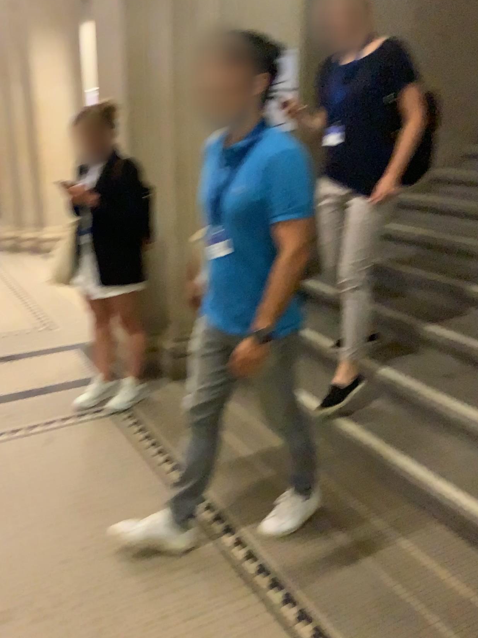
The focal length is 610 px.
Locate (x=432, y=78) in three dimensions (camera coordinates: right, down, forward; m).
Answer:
(1.38, -1.71, 4.37)

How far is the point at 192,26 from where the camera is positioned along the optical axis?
320cm

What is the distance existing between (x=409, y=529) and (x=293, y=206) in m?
1.30

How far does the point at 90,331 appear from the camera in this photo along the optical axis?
4.28 m

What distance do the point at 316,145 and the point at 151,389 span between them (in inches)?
63.4

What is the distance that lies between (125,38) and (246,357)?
7.21 feet

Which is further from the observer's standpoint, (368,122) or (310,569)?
(368,122)

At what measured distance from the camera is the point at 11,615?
1.89 meters

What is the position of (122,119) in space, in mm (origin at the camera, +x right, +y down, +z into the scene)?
(-662, -1131, 3464)

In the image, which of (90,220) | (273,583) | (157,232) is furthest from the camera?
(157,232)

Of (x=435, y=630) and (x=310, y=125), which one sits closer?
(x=435, y=630)

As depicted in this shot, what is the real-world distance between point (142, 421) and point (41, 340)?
4.70 ft

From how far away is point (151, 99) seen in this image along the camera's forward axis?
334 cm

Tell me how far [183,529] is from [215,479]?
0.34 meters

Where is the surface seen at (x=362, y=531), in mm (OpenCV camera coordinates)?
(460, 789, 2300)

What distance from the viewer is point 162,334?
3.34 meters

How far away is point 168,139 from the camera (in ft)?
10.7

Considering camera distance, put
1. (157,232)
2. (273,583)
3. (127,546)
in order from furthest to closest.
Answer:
(157,232), (127,546), (273,583)

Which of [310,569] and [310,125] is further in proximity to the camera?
[310,125]

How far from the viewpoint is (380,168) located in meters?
2.76

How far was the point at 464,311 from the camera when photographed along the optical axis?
314 centimetres

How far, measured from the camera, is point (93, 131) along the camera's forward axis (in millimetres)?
2826

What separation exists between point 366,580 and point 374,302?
181 cm
